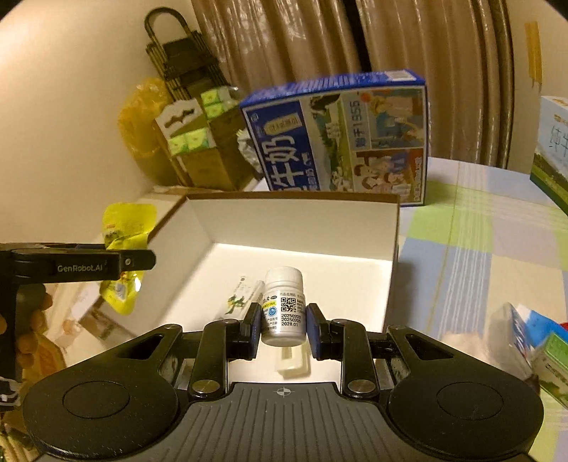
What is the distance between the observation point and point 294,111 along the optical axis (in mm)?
359

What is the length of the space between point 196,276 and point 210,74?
71.36 inches

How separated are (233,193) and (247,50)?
1605 millimetres

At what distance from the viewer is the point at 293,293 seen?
0.448ft

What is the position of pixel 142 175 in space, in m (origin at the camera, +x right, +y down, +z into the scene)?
(-0.924, -0.462, 1.528)

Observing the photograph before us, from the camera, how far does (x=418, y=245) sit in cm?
37.6

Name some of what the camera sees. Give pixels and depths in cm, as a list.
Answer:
- pill bottle [284,309]: 12.9 cm
- slim carton [239,300]: 35.5 cm

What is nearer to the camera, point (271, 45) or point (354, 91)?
point (354, 91)

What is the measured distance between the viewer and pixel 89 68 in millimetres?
971

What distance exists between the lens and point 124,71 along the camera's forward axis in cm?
116.6

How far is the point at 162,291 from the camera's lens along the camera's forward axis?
1.320 feet

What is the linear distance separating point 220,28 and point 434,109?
1508 mm

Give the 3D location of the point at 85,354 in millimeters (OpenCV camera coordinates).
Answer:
(-737, 405, 724)

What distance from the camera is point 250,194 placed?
0.38 metres

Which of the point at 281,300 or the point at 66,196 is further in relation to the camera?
the point at 66,196

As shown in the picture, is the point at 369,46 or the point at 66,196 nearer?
the point at 369,46

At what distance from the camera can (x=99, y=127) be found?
1.18m

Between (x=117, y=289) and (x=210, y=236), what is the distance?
11.98 inches
